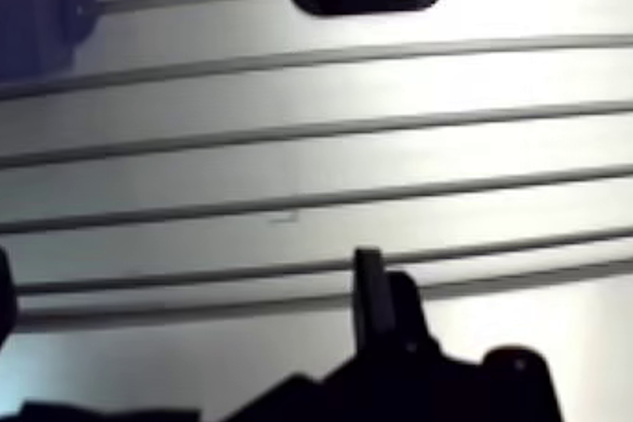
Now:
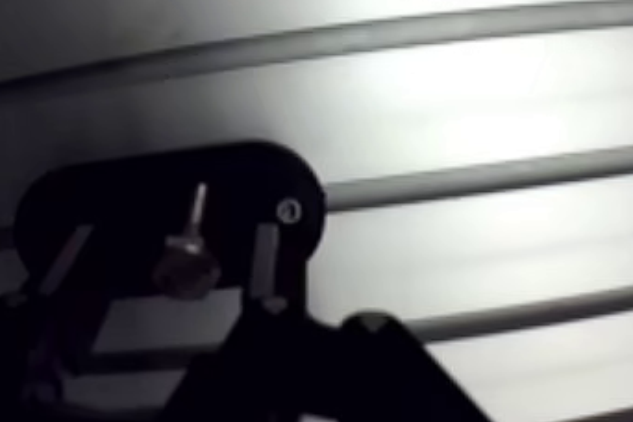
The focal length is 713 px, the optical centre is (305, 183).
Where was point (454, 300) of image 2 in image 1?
[503, 31]
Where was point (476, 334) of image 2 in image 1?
[512, 51]
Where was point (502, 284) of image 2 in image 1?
[525, 25]
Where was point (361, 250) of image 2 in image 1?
[461, 2]
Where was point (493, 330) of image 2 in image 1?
[520, 50]
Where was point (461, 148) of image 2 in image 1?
out of view
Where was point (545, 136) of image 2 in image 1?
out of view
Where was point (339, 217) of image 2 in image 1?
out of view
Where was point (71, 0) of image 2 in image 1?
out of view
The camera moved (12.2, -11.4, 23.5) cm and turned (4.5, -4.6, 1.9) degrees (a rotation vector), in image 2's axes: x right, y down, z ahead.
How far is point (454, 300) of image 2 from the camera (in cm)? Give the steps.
In image 1: (503, 31)
Lens distortion: too large to triangulate
Depth by eye: about 23.3 cm
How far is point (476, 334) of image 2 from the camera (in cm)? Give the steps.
In image 1: (512, 51)
Lens distortion: too large to triangulate
Depth by eye: about 23.8 cm
